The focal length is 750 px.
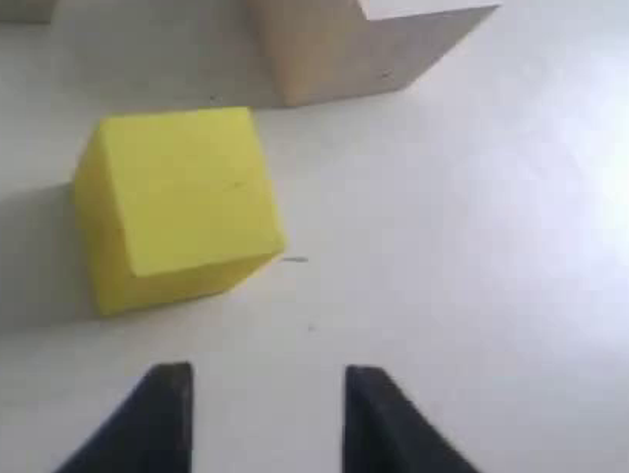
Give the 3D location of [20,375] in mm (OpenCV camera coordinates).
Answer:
(-110, 52, 280)

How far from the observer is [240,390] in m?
0.32

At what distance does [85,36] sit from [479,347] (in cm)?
23.9

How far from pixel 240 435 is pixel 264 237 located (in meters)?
0.09

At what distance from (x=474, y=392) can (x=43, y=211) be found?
215 mm

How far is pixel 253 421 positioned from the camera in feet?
1.03

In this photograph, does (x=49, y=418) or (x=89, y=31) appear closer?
(x=49, y=418)

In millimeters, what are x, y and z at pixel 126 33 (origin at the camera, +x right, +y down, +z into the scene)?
(-88, -96, 349)

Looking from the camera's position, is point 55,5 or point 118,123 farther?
point 55,5

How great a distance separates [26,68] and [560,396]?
30.0cm

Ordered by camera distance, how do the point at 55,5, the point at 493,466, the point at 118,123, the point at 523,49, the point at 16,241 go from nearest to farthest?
the point at 118,123 < the point at 16,241 < the point at 55,5 < the point at 493,466 < the point at 523,49

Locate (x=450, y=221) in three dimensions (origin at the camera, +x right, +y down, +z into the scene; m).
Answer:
(0.070, -0.008, 0.398)

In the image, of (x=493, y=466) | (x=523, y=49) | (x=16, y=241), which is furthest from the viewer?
(x=523, y=49)

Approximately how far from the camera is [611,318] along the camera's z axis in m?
0.42

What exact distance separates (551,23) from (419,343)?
242 millimetres

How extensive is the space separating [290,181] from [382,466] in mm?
275

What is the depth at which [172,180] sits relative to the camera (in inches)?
10.48

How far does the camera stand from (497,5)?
34.8 cm

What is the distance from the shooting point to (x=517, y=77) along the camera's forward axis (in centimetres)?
45.6

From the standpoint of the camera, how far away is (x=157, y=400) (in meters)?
0.10

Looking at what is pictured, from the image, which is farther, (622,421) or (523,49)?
(523,49)

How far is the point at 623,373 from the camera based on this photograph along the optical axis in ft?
1.36

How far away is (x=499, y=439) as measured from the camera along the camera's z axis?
1.201ft
